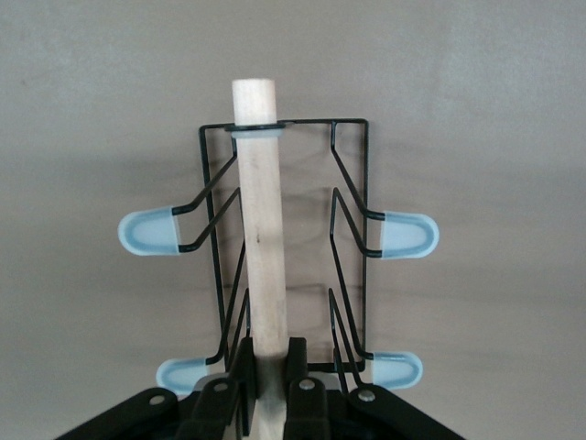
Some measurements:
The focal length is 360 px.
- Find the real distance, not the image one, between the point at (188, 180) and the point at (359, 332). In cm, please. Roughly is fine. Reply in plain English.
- About 20 cm.
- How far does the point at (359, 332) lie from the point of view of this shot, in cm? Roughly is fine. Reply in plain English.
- Depth: 33 cm.
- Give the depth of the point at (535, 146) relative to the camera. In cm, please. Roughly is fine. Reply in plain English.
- I'd estimate 28 cm.
